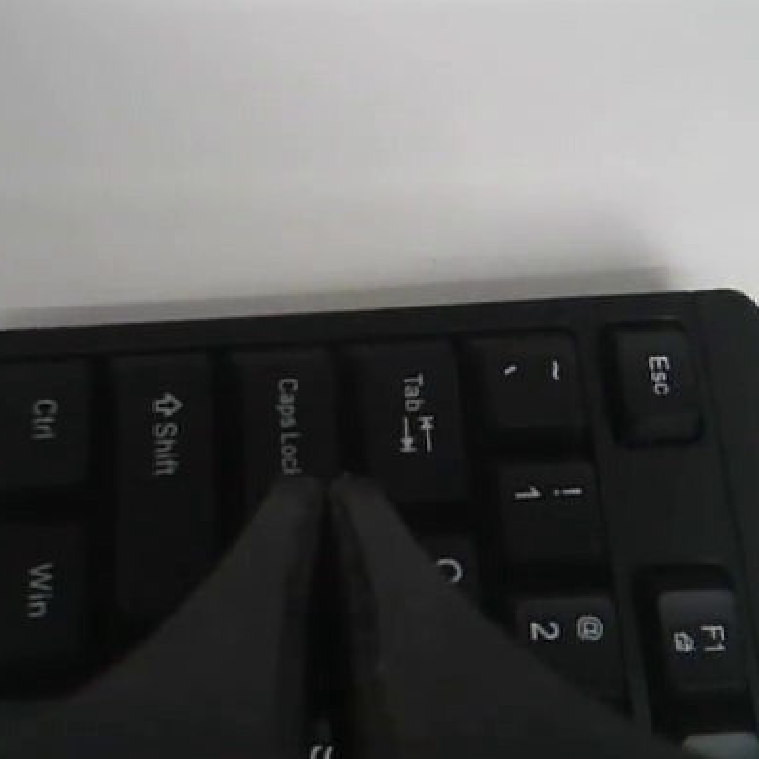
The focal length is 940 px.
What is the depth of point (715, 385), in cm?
14.7
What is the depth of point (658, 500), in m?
0.14
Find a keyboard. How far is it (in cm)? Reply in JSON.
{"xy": [585, 458], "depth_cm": 14.3}
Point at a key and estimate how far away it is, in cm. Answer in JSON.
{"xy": [166, 406], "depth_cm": 14.4}
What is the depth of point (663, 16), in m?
0.19
